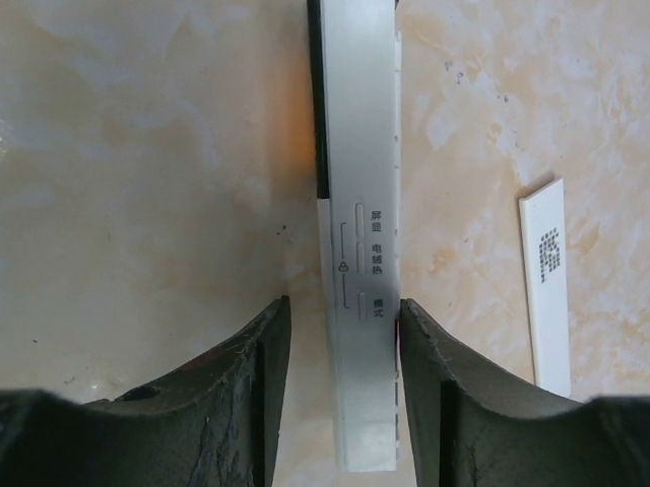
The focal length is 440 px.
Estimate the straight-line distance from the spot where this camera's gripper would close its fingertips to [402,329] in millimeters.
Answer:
26

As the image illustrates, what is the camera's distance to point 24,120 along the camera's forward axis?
106 mm

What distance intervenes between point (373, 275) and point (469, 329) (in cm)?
9.9

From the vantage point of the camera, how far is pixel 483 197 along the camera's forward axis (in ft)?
0.611

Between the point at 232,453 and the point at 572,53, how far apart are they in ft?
0.686

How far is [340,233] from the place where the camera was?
126mm

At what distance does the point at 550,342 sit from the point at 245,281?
0.620 ft

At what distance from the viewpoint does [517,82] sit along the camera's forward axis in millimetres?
177

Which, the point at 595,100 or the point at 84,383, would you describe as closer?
the point at 84,383

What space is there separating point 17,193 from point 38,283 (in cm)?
2.3

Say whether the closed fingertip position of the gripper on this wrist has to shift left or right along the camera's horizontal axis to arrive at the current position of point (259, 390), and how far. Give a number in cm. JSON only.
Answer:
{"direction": "left", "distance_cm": 2.0}

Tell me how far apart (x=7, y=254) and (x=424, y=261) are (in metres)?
0.136

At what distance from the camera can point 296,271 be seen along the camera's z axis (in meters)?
0.152

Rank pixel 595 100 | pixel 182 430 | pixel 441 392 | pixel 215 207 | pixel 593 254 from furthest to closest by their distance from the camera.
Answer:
pixel 593 254 → pixel 595 100 → pixel 215 207 → pixel 441 392 → pixel 182 430

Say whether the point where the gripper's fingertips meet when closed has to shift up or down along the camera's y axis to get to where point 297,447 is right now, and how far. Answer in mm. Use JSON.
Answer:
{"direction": "down", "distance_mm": 60}

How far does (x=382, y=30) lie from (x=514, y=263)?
142mm

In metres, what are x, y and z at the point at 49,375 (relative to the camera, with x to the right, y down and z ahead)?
(-0.075, 0.036, 0.124)

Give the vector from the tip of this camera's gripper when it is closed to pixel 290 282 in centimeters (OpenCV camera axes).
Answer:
(-1.8, -0.8, 0.3)

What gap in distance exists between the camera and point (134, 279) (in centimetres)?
12.7

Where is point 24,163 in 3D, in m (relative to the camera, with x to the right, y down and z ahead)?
(-0.071, -0.019, 0.108)

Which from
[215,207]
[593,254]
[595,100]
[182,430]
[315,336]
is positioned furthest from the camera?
[593,254]

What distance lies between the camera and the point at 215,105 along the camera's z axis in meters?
0.125

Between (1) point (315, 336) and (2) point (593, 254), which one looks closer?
(1) point (315, 336)

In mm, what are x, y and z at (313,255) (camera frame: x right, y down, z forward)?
(-4, 4, 153)

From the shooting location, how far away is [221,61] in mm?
122

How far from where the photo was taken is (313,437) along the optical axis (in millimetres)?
177

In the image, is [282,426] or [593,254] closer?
[282,426]
